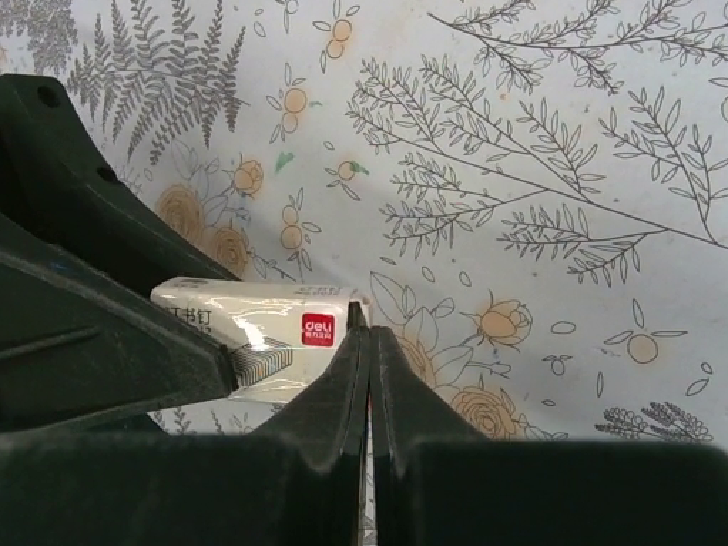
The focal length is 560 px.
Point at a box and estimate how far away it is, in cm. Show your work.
Position in the image: (282, 332)
Edge pixels: (255, 400), (262, 283)
Size in the image = √((262 − 255)² + (400 − 283)²) = 117 px
Actual size ≈ 3.2 cm
Depth = focal length × actual size / size in the image = 560 × 3.2 / 117 = 15.3 cm
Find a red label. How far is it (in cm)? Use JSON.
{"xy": [316, 327], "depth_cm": 14.7}
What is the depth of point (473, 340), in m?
0.210
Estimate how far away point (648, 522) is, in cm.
3.1
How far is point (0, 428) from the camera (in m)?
0.152
